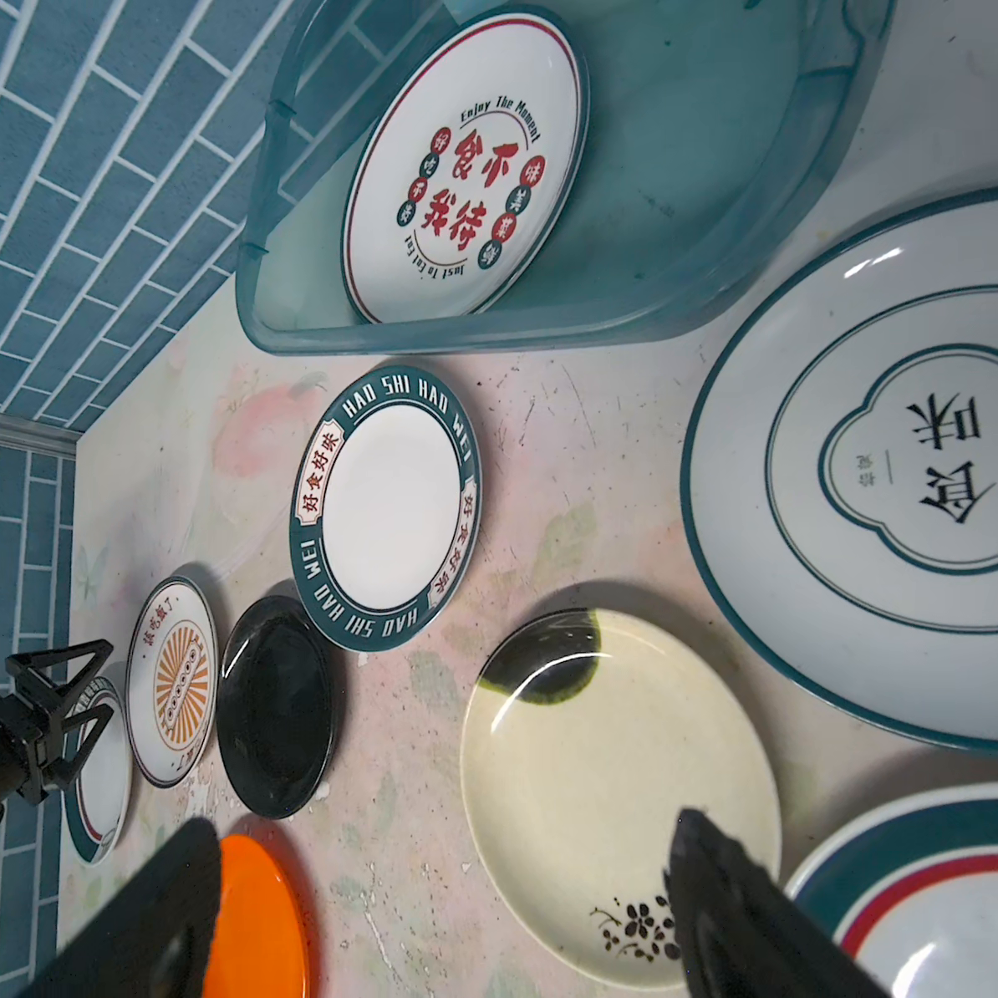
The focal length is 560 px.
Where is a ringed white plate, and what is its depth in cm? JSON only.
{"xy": [607, 738], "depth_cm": 27.4}
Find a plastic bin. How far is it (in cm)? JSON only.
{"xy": [730, 80], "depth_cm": 28.2}
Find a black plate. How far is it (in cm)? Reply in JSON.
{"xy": [278, 689], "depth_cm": 43.9}
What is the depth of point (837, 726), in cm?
22.4
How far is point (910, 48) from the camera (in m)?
0.237
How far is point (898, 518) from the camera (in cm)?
21.9
